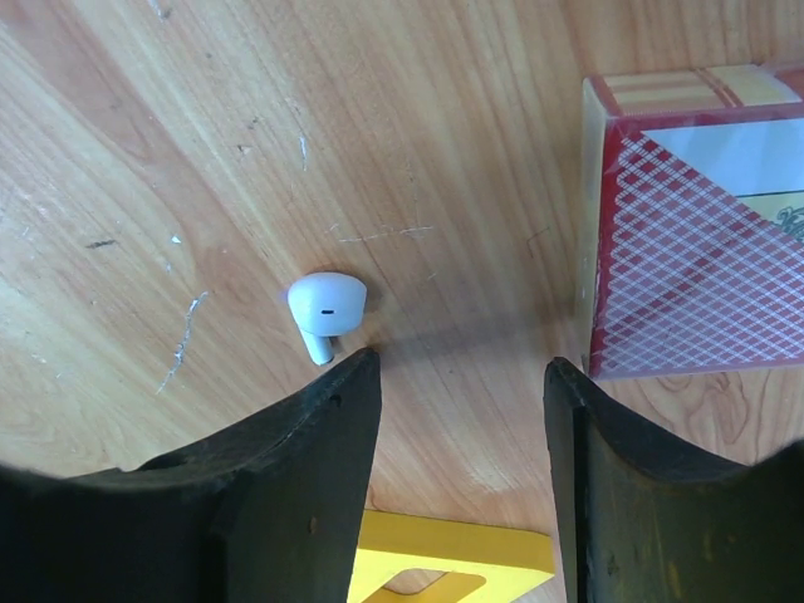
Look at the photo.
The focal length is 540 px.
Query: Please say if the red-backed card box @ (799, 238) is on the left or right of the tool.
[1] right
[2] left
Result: 1
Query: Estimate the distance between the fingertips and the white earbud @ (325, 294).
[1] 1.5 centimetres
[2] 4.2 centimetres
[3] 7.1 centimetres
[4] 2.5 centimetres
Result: 2
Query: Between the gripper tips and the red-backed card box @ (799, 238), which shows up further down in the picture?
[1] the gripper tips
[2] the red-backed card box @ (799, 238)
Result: 1
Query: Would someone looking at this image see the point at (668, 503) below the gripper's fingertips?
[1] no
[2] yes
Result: 2
